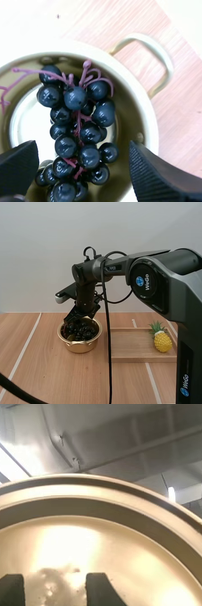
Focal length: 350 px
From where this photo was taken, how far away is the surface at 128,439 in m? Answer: Roughly 2.14m from the viewpoint.
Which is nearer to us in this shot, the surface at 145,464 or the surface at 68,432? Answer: The surface at 68,432 is the nearer one.
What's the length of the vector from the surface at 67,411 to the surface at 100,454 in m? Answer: Best guess: 0.35m.
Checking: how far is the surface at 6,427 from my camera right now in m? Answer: I'd say 2.17m.
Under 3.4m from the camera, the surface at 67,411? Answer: yes
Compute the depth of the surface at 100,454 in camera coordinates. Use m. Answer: 2.22m or so.
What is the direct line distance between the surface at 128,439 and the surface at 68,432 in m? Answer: 0.38m or so.
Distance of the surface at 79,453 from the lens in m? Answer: Roughly 2.18m from the viewpoint.
